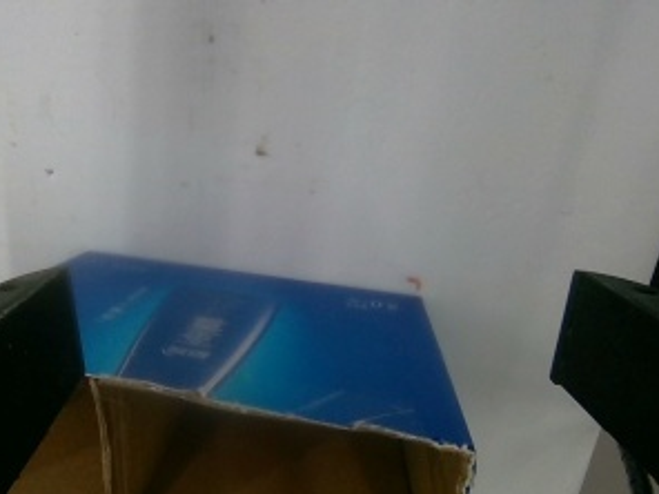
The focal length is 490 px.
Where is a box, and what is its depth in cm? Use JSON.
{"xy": [323, 450], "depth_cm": 30.6}
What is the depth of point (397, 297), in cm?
32.4
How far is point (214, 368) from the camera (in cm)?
21.3
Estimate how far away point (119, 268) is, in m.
0.329
